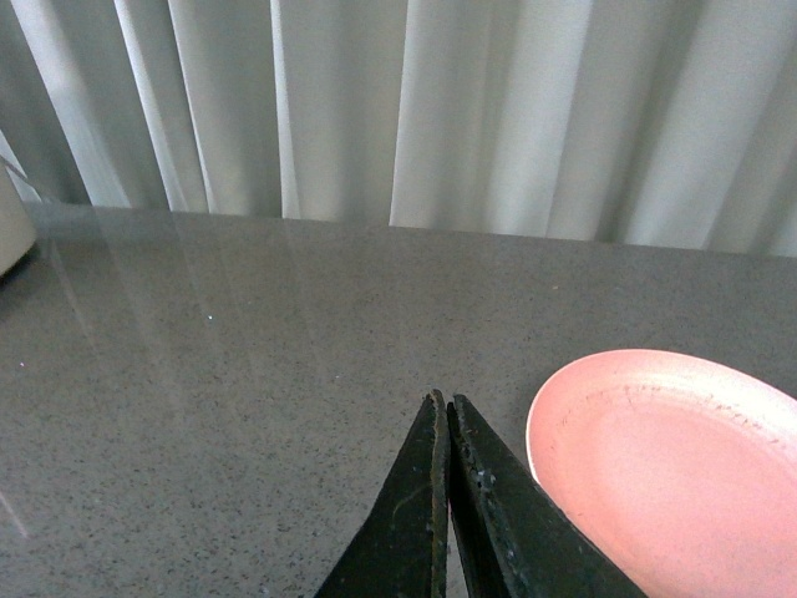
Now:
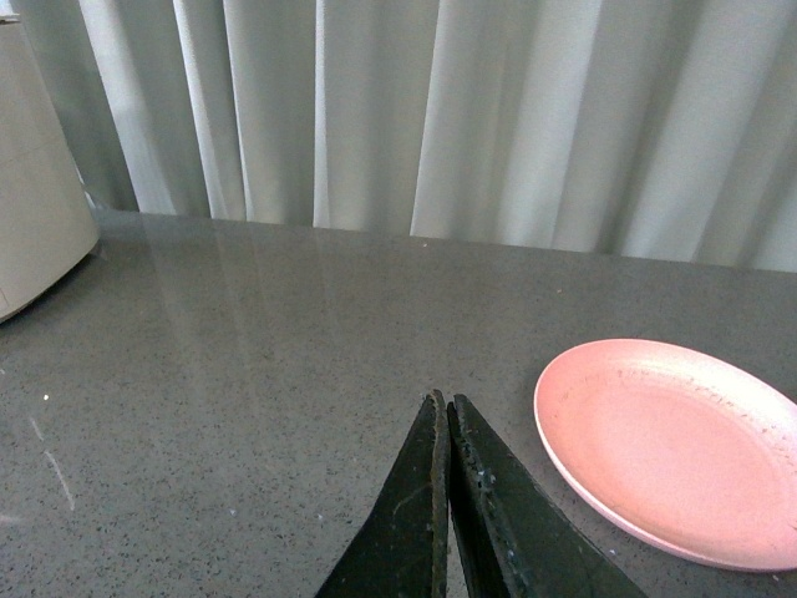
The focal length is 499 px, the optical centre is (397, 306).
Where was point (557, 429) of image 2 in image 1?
[554, 464]
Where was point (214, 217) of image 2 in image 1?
[173, 209]
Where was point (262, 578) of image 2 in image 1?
out of view
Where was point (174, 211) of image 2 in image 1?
[128, 202]
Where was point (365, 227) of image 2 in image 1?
[339, 217]
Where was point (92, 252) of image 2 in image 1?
[30, 253]
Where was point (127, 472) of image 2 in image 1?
[35, 536]
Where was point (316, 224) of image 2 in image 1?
[286, 215]
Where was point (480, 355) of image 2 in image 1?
[464, 370]
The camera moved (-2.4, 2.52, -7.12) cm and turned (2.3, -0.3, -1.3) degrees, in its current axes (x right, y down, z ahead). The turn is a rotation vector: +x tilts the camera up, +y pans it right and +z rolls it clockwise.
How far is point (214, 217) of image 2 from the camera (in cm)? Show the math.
In image 1: (173, 209)
Lens distortion: small
Corrected for the turn = (173, 209) rotated by (-2.3, 0.3, 1.3) degrees = (180, 225)
Parallax in x = 180 - 214 = -34 px
Pixels from centre = 180 - 397 = -217 px
Depth = (focal length * move right - pixels from centre * move ahead) / parallax = (499 * (-2.4) - (-217) * (-7.12)) / (-34) = (-1197.6 - 1545.04) / (-34) = -2742.64 / (-34) = 80.7 cm
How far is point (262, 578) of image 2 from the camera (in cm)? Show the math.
In image 1: out of view, so can't triangulate
Depth by eye ~ 30.7 cm
